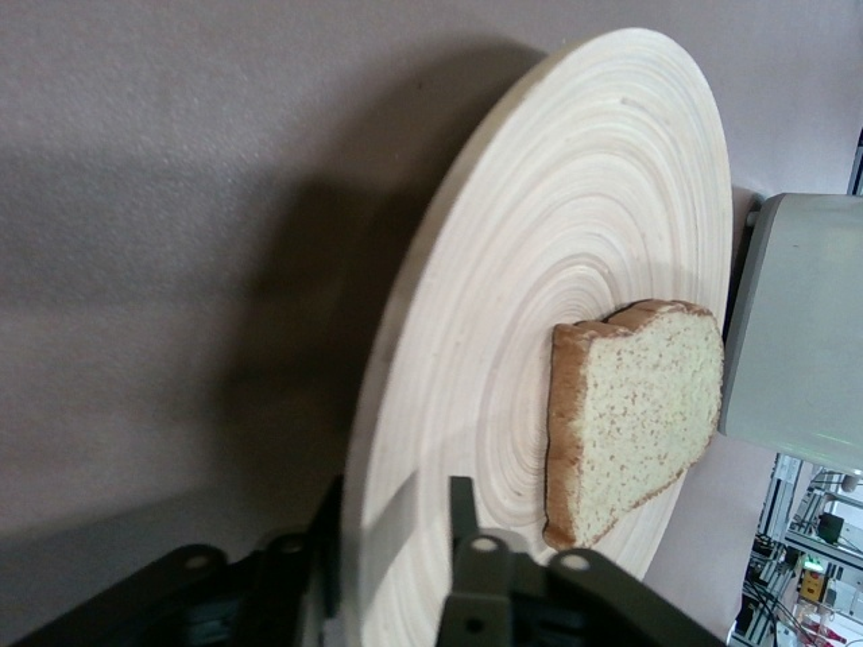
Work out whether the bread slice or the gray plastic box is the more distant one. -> The gray plastic box is the more distant one.
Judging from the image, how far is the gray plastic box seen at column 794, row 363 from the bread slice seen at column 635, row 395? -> They're about 310 millimeters apart.
